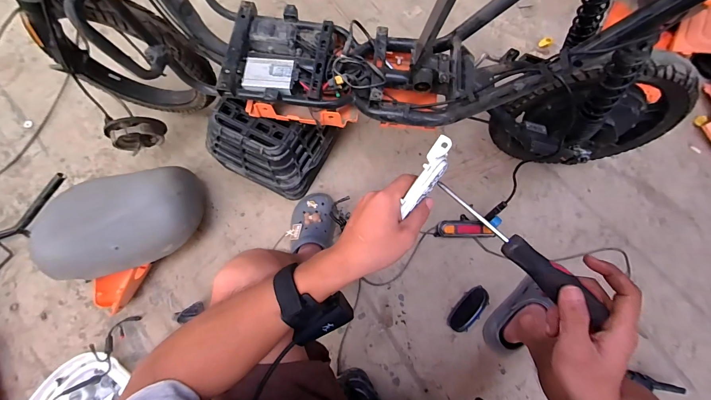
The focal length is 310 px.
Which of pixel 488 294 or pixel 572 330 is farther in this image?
pixel 488 294

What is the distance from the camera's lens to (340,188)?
0.897m

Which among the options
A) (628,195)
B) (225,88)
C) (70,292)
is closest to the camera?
(225,88)

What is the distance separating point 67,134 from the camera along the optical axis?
925 millimetres

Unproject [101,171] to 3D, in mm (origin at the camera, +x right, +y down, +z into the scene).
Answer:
(-733, -81, 895)

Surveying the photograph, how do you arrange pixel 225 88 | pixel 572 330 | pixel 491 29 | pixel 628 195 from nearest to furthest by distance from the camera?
pixel 572 330
pixel 225 88
pixel 628 195
pixel 491 29

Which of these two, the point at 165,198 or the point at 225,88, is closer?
the point at 225,88

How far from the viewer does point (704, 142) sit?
1.016 m

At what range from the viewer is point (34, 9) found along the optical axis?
503mm

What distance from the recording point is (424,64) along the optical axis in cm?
62.1

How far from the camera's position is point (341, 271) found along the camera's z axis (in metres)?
0.309

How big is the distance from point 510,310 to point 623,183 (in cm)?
57.6

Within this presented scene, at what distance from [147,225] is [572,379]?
786 millimetres

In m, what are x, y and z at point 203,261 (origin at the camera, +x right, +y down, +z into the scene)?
(-0.405, 0.165, 0.830)

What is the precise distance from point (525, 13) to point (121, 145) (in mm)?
1329

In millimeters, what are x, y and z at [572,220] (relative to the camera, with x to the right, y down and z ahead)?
(625, 59, 894)

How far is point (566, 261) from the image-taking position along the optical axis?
84.2cm

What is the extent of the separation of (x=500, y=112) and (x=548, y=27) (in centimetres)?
72.8

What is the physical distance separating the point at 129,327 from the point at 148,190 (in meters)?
0.343

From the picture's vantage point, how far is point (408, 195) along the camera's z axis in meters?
0.333

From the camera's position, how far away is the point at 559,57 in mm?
449

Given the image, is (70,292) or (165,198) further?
(70,292)

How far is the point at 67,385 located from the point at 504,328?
1.027 metres
